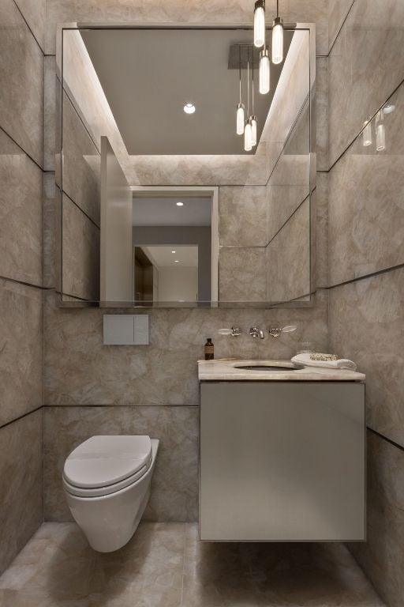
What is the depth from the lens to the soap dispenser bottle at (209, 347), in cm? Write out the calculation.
Edge pixels: (209, 337), (209, 360)
True size across the view ≈ 10.6 cm
Size in the image = 360 - 337 = 23 px
Focal length ≈ 360 px
Distance = focal length · true size / size in the image = 360 · 10.6 / 23 = 165.9 cm
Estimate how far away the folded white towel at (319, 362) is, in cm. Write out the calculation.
Edge pixels: (291, 358), (354, 363)
True size across the view ≈ 24.7 cm
Size in the image = √((354 - 291)² + (363 - 358)²) = 63 px
Distance = focal length · true size / size in the image = 360 · 24.7 / 63 = 141.1 cm
